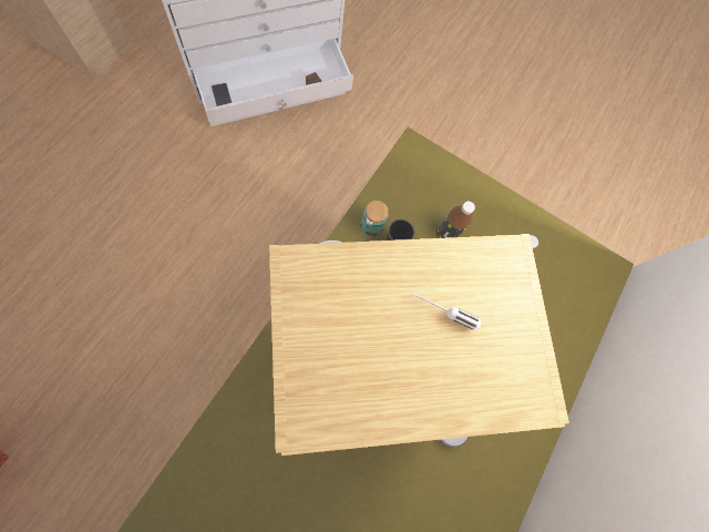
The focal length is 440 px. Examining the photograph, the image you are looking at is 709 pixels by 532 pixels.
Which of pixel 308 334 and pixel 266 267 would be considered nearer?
pixel 308 334

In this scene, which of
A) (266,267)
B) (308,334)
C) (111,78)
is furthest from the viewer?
(111,78)

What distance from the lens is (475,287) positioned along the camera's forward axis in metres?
0.61

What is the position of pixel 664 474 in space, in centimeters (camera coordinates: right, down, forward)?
(56.6, 38.2, 80.9)

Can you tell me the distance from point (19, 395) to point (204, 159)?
4.012 feet

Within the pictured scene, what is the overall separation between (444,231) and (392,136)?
1.15 meters

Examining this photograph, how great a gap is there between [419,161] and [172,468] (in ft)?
3.50

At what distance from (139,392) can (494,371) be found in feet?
5.29

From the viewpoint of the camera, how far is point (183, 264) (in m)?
1.93

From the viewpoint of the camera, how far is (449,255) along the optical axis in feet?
2.04

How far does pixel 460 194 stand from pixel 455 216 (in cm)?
21.8

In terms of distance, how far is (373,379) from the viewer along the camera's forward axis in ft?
1.84

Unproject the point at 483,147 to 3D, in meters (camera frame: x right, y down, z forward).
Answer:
(0.662, -0.605, 2.267)

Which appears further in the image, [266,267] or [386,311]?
[266,267]

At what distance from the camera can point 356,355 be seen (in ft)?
1.87

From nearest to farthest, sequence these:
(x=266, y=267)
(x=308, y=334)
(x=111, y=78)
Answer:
(x=308, y=334)
(x=266, y=267)
(x=111, y=78)

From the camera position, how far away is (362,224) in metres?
1.24

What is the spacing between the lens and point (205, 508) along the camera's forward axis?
40.43 inches

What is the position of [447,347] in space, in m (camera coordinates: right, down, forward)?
(0.122, 0.108, 0.584)

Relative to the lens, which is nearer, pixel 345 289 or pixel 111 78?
pixel 345 289

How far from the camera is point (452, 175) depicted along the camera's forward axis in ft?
4.46

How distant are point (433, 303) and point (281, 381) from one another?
0.725 ft

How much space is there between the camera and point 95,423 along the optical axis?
170.8 cm
